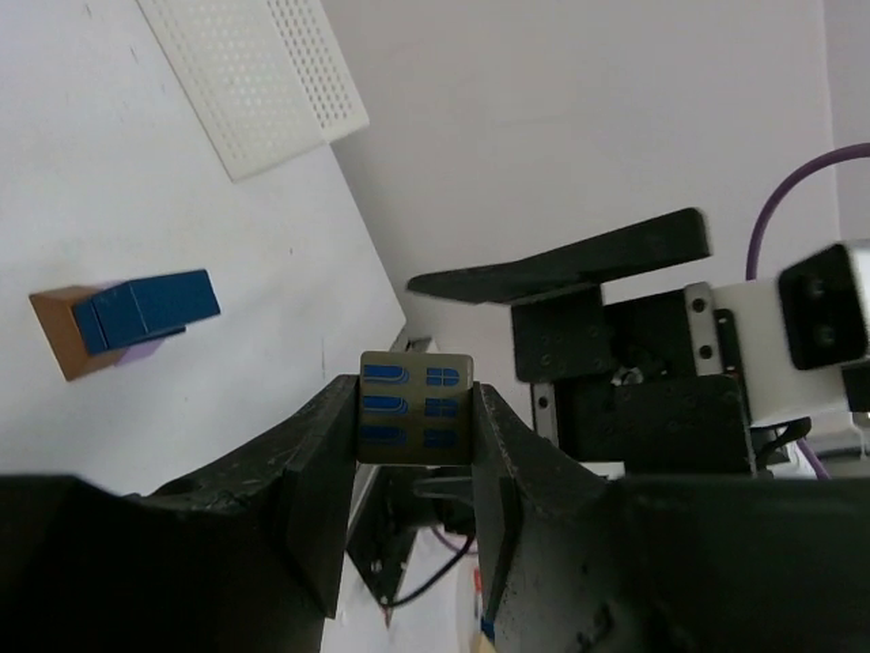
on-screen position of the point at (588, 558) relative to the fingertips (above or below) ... below
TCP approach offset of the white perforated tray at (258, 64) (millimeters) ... 350
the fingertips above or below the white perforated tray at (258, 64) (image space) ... below
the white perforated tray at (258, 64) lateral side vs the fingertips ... left
